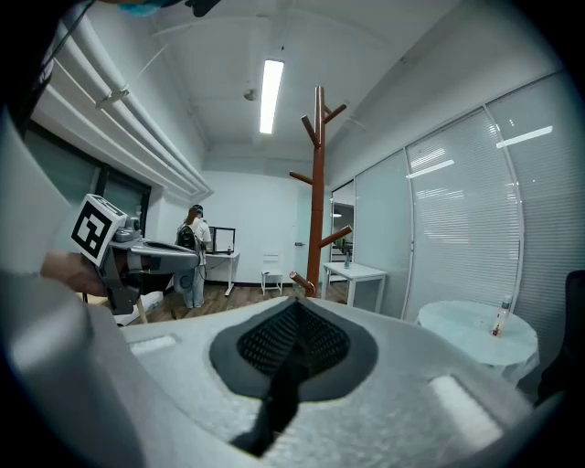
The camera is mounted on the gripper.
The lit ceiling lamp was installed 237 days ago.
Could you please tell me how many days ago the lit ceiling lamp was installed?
The lit ceiling lamp was installed 237 days ago.

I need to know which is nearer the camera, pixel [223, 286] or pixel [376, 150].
pixel [376, 150]

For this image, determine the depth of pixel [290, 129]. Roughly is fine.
2.6 m

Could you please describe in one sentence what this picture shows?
It is a wide-angle view from a gripper of a white-walled room with a brown branching stand, a person near a desk, a few tables and glass partitions with blinds.

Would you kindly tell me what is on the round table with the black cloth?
The table's covering is pale, not black; a bottle-like item is on it.

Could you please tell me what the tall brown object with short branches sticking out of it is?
It appears to be a wooden coat rack.

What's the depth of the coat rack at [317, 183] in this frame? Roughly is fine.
0.4 m

